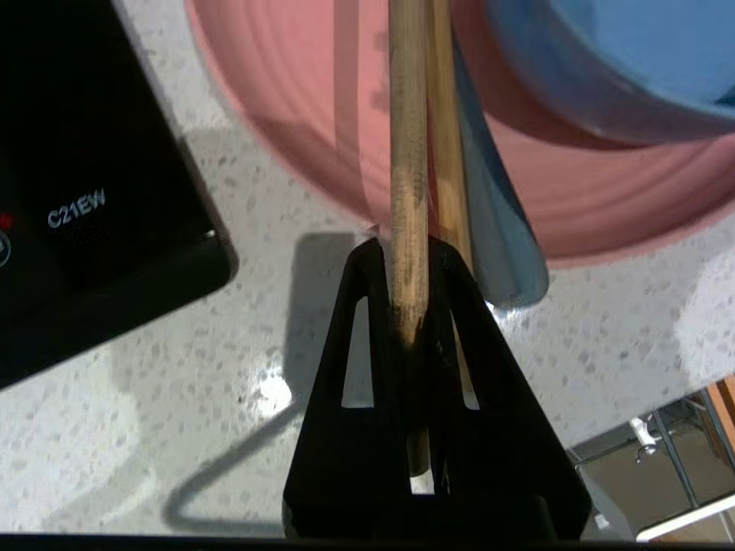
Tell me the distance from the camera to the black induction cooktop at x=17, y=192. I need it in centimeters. 15.9 centimeters
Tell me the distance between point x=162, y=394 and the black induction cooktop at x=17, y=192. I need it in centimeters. 8.2 centimeters
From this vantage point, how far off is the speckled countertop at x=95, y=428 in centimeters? 16.9 centimeters
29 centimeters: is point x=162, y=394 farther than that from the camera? no
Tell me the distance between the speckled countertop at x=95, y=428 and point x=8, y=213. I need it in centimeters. 7.9 centimeters
